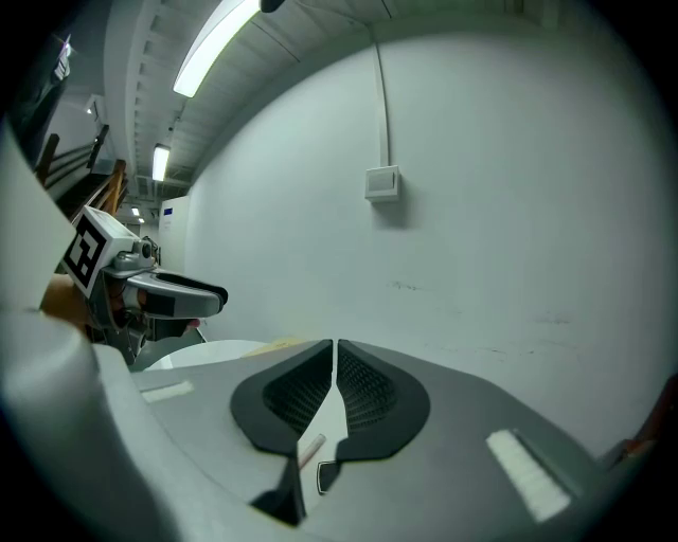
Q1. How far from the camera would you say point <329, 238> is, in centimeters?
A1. 51.2 cm.

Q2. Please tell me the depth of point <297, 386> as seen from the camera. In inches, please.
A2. 2.7 in.

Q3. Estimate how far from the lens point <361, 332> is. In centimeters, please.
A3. 46.2 cm.

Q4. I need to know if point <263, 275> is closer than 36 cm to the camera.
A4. No.

